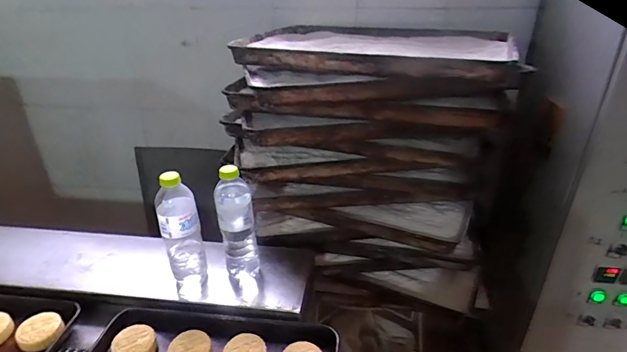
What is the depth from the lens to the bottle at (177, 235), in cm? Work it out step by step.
Edges: (167, 171), (196, 300)
Actual size across the view ≈ 23.7 cm
Size in the image = √((196 - 167)² + (300 - 171)²) = 132 px
Focal length ≈ 400 px
Distance from the camera = focal length · actual size / size in the image = 400 · 23.7 / 132 = 71.8 cm
